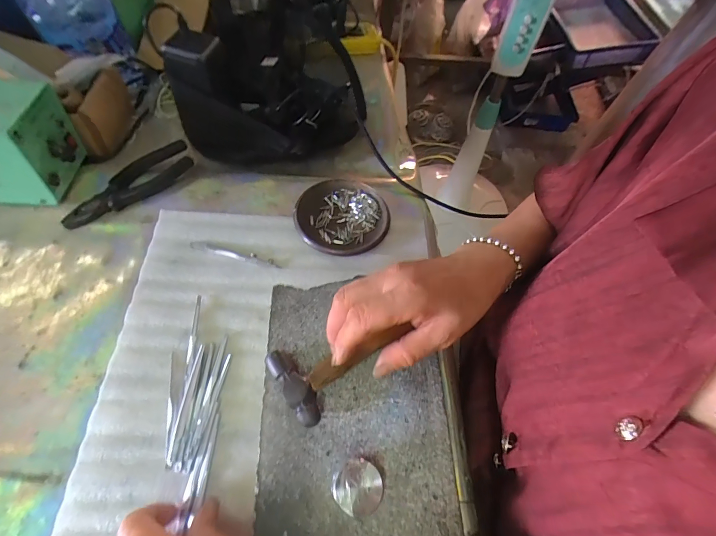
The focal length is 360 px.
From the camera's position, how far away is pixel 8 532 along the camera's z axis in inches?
10.95

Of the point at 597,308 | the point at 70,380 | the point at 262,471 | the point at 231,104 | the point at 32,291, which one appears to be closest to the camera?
the point at 597,308

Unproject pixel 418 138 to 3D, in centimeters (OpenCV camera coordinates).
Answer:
(21.4, -46.4, 127.0)

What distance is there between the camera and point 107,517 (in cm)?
28.4

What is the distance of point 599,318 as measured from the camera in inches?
8.79

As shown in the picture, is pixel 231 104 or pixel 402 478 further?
pixel 231 104

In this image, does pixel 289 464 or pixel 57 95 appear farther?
pixel 57 95

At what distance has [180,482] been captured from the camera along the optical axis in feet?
0.98

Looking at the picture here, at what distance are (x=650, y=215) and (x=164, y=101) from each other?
0.63 meters

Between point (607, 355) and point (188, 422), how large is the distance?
0.33 metres

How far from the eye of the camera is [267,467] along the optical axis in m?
0.27

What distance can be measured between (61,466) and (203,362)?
0.14 m

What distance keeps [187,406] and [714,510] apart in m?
0.36

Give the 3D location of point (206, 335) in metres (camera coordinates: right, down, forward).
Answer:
(-0.154, 0.069, 0.362)

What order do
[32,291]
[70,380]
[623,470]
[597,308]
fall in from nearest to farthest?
[623,470] < [597,308] < [70,380] < [32,291]

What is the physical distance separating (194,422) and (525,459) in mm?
271

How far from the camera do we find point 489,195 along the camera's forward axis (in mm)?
1130

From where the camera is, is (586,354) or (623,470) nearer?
(623,470)

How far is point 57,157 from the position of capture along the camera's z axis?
41.8cm

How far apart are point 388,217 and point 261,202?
6.55 inches

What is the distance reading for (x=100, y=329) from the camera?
14.15 inches

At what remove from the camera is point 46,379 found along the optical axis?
335 mm

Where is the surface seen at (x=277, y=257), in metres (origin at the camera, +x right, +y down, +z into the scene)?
(-0.095, -0.012, 0.420)
